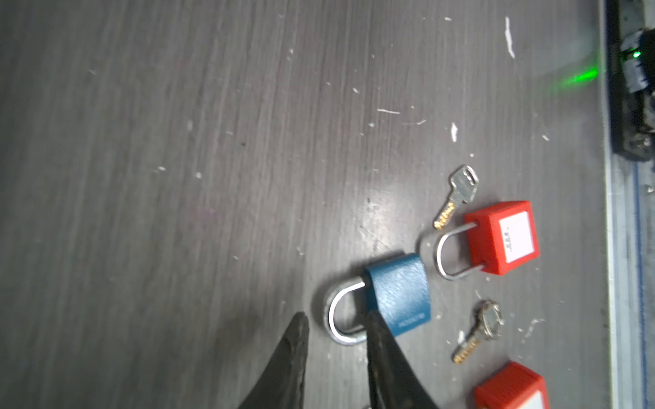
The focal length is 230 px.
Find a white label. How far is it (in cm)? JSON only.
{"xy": [515, 225], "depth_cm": 15.5}
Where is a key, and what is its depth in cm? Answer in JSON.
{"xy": [465, 178], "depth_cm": 16.8}
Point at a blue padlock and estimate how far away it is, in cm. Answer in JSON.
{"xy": [394, 280], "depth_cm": 12.5}
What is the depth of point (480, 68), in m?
0.183
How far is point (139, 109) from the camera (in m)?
0.099
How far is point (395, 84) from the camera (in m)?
0.151
